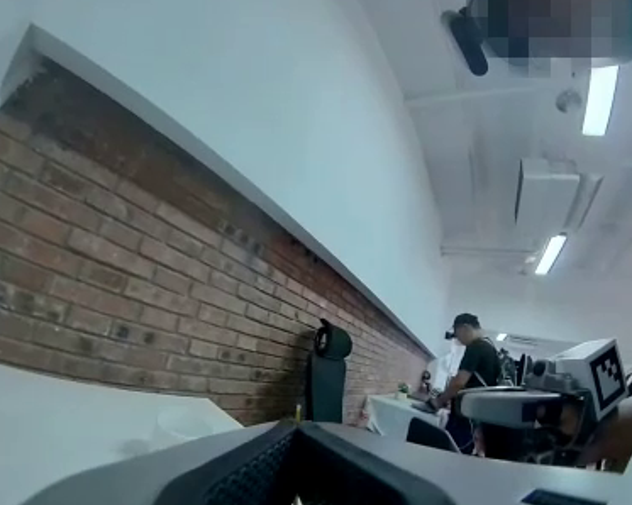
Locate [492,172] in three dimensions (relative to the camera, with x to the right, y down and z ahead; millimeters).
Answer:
(1890, -915, 2515)

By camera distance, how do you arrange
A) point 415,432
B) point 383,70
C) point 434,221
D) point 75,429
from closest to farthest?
point 75,429, point 415,432, point 383,70, point 434,221

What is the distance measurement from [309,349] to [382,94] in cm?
173.5

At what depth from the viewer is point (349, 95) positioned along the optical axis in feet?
4.205

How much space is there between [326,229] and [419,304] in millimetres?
1931

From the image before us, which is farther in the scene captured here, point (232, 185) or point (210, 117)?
point (232, 185)

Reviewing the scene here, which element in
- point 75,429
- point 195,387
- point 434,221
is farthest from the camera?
point 434,221

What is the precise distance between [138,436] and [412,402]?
2277 mm

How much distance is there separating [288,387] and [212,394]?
427mm

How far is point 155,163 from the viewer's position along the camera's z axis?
2.103 feet

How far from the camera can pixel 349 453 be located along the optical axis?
0.217ft

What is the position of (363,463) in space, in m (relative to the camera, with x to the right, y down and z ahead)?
(0.015, 0.061, 0.059)

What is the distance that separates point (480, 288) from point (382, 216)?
3793mm

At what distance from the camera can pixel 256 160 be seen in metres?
0.762

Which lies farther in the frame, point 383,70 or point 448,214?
point 448,214

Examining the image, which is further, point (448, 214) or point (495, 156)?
point (448, 214)

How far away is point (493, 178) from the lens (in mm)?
2577

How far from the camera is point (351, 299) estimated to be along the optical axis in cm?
159.5

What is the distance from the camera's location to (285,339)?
1072mm

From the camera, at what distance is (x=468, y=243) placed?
3721mm

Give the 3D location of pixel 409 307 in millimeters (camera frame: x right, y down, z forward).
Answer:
(852, 481, 2232)

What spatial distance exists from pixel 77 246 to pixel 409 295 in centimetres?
226.6

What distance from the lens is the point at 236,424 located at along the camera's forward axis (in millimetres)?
576
